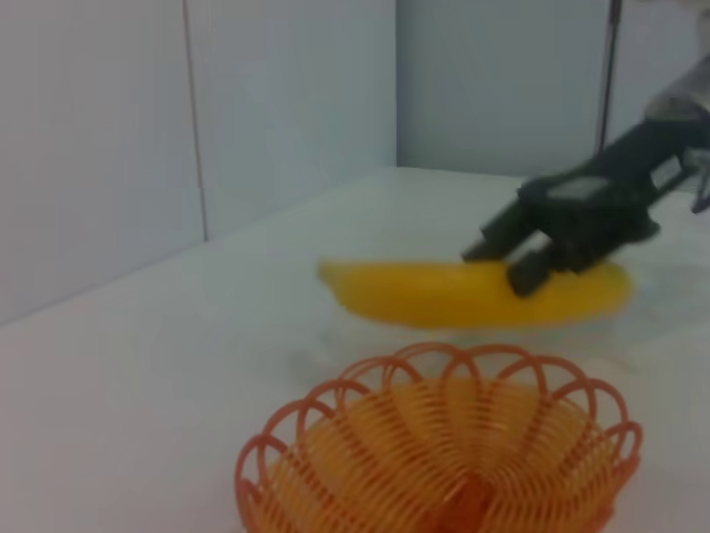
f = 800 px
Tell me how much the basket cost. The photo can't show what the basket cost, so I can't tell.
How far is the surface at <298, 72> from where the picture was taken (inches)? Leave out the unit. 31.4
Estimate how far from the lens the banana located at <418, 295> is. In inches, please. Leave out the unit. 16.1
please estimate depth for the surface at <279, 175>
In inches, please. Leave out the unit. 31.4
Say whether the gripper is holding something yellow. Yes, it is.
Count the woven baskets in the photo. One basket
